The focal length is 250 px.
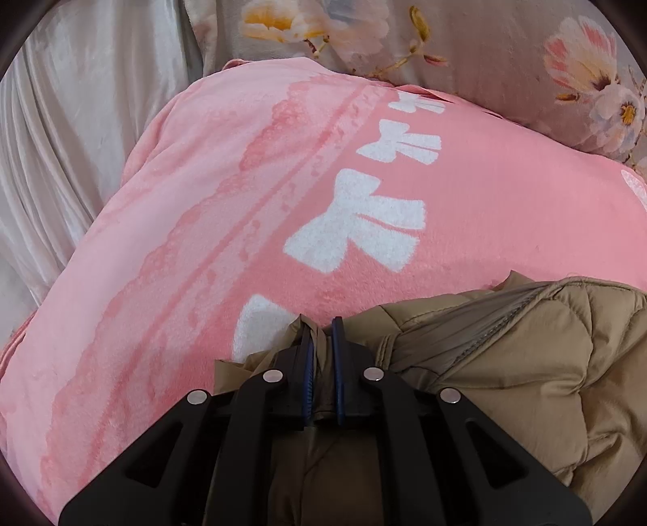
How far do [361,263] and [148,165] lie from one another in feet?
1.10

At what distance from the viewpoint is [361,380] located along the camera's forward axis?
0.248ft

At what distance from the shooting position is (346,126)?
28.6cm

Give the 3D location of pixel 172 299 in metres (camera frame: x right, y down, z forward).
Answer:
(-0.111, 0.026, 0.156)

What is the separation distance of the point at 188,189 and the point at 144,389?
8.61 inches

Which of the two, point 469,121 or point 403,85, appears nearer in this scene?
point 469,121

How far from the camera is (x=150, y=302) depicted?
156mm

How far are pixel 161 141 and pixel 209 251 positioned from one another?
10.41 inches

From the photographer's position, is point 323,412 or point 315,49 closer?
point 323,412

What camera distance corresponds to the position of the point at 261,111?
0.888 ft

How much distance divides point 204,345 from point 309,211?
128 mm

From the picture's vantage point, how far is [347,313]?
0.14 m

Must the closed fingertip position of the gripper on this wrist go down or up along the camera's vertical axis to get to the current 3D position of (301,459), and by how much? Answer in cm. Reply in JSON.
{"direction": "down", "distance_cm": 4.8}

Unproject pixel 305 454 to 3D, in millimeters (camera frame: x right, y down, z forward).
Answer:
(-8, 80, 81)

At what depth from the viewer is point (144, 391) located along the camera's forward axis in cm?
11.1

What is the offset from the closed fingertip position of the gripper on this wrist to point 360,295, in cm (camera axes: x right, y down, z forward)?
(2.2, -1.6, 1.5)

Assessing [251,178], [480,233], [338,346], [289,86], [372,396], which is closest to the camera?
[372,396]

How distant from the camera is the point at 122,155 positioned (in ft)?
0.94

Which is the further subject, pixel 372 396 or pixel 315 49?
pixel 315 49

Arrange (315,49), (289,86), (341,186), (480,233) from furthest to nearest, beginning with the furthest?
1. (315,49)
2. (289,86)
3. (341,186)
4. (480,233)

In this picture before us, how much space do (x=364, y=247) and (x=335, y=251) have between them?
0.02m

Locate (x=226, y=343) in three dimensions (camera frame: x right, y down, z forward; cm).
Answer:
(-5.6, 4.7, 13.1)

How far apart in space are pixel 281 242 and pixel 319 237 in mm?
28

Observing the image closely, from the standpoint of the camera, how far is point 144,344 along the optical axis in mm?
133

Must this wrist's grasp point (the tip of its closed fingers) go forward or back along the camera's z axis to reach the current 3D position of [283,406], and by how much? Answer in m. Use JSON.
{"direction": "back", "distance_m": 0.063}

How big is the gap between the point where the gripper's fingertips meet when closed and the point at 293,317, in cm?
1.9

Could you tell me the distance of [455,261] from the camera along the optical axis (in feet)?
0.51
